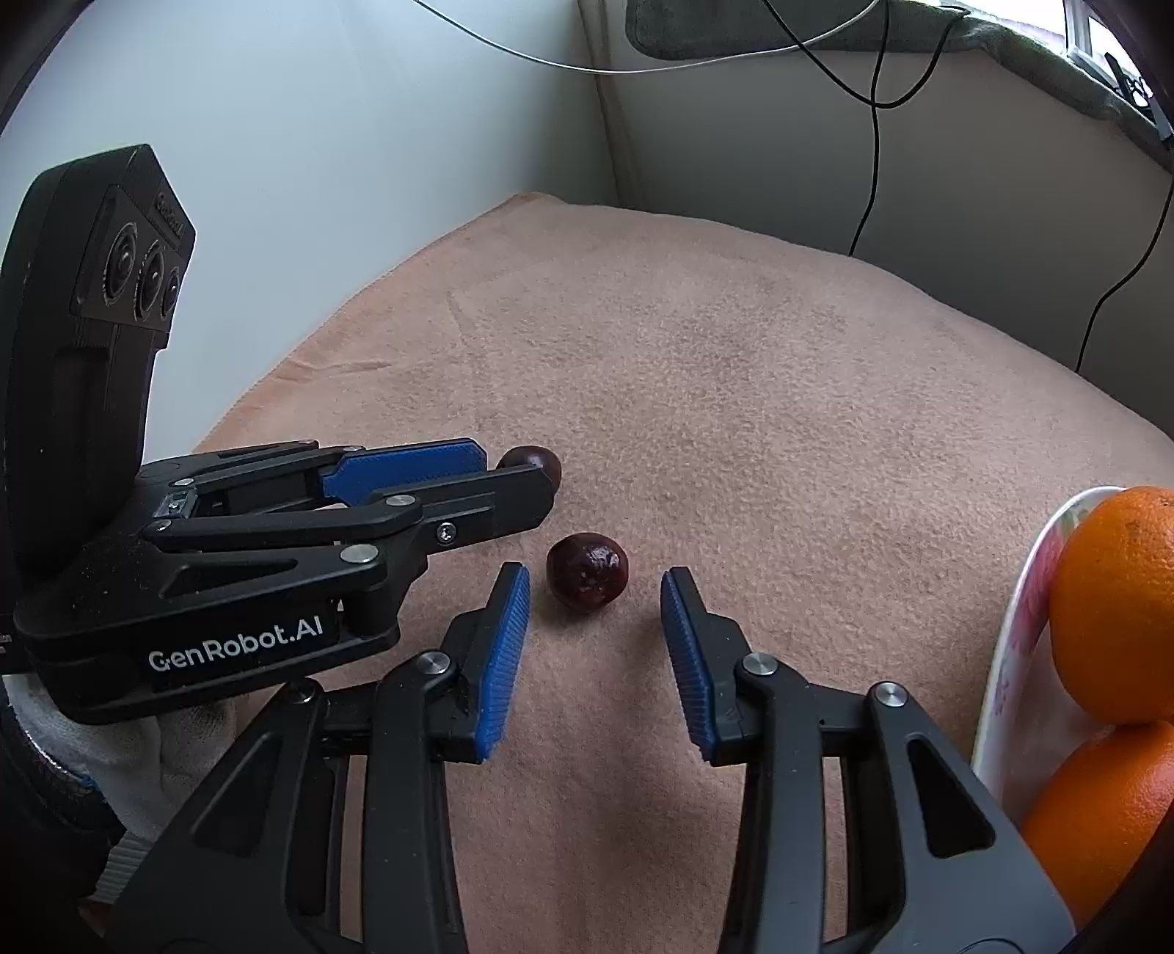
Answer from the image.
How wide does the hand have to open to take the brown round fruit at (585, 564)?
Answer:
About 2.3 cm.
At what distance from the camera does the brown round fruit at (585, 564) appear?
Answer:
About 12.1 cm.
